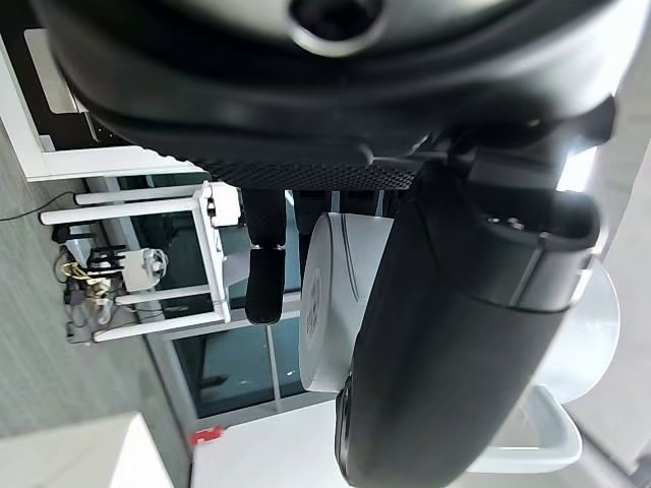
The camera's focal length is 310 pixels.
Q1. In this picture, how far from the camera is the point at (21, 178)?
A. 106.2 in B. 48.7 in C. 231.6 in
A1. B.

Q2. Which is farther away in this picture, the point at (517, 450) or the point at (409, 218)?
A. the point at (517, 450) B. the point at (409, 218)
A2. A.

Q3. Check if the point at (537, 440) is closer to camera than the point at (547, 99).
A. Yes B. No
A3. B.

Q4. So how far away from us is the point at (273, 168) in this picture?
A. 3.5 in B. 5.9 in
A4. A.

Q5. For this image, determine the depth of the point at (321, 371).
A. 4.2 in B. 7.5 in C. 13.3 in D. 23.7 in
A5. A.

